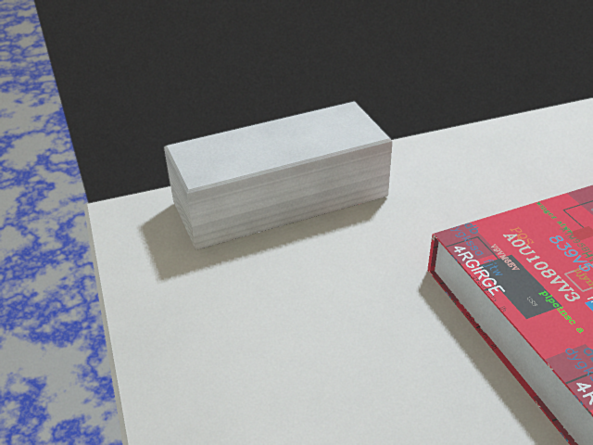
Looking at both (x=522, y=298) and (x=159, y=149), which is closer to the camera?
(x=522, y=298)

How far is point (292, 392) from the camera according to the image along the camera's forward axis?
0.827 feet

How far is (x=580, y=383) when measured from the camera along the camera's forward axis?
0.226 meters

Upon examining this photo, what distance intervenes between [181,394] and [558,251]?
0.154 metres

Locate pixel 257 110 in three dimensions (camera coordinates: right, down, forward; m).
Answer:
(-0.035, -0.099, 0.624)

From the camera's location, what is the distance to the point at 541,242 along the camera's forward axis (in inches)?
10.98

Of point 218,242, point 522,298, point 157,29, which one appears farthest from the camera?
point 157,29

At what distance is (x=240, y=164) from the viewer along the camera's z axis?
30.4 cm

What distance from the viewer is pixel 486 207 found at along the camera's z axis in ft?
1.087

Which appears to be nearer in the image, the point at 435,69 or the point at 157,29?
the point at 157,29

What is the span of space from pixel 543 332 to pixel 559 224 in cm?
6.1

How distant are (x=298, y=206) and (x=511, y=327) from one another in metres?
0.111

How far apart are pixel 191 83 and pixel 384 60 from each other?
0.581ft

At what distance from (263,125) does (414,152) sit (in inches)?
3.43

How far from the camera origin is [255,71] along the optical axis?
1.967 ft

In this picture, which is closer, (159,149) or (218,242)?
(218,242)

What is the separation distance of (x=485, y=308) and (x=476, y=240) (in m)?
0.029

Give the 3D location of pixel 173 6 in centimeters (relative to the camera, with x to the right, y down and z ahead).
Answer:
(-9.5, -16.6, 54.3)

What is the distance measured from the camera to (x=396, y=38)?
62.5 cm

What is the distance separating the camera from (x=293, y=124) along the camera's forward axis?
12.92 inches

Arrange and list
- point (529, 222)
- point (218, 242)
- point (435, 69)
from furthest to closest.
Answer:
point (435, 69), point (218, 242), point (529, 222)

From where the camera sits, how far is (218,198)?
0.979 feet

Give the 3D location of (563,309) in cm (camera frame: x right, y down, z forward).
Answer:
(9.6, 3.1, 25.1)
